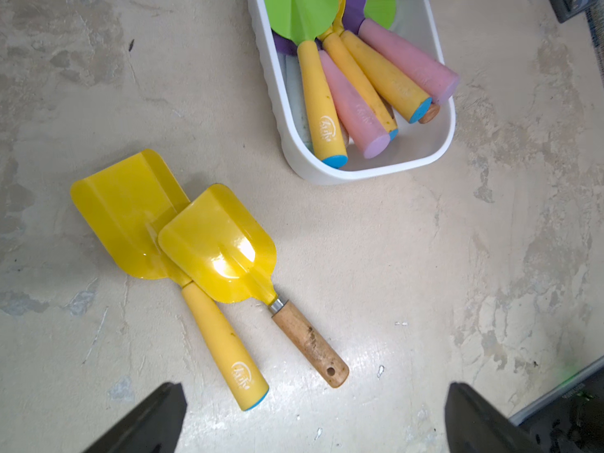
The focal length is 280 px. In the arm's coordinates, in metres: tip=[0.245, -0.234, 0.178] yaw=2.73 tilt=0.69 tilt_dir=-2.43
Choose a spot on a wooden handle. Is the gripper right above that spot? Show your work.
Wooden handle: at (311, 344)
Where the gripper would land: (254, 327)
Gap right in the picture ≈ 0.044 m
Gap up in the picture ≈ -0.011 m
Picture right, in the arm's axes = (cos(yaw), sin(yaw)) = (cos(2.73), sin(2.73)) = (-0.916, 0.400)
Picture up, in the arm's axes = (-sin(yaw), cos(yaw)) = (-0.400, -0.916)
Move = gap right · picture right + gap up · picture up = 0.044 · (-0.916, 0.400) + (-0.011) · (-0.400, -0.916) = (-0.036, 0.028) m
Goal = tip + move = (0.245, -0.234) + (-0.036, 0.028) = (0.209, -0.206) m
Distance to move = √((-0.036)² + 0.028²) = 0.046 m
Lined up (within 0.02 m)? 0.046 ≥ 0.02, so no
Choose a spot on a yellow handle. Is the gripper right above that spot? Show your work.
Yellow handle: at (240, 371)
Where the gripper would land: (254, 327)
Gap right in the picture ≈ -0.014 m
Gap up in the picture ≈ -0.026 m
Picture right, in the arm's axes = (cos(yaw), sin(yaw)) = (cos(2.73), sin(2.73)) = (-0.916, 0.400)
Picture up, in the arm's axes = (-sin(yaw), cos(yaw)) = (-0.400, -0.916)
Move = gap right · picture right + gap up · picture up = -0.014 · (-0.916, 0.400) + (-0.026) · (-0.400, -0.916) = (0.023, 0.018) m
Goal = tip + move = (0.245, -0.234) + (0.023, 0.018) = (0.268, -0.216) m
Distance to move = √(0.023² + 0.018²) = 0.029 m
Lined up (within 0.02 m)? 0.029 ≥ 0.02, so no
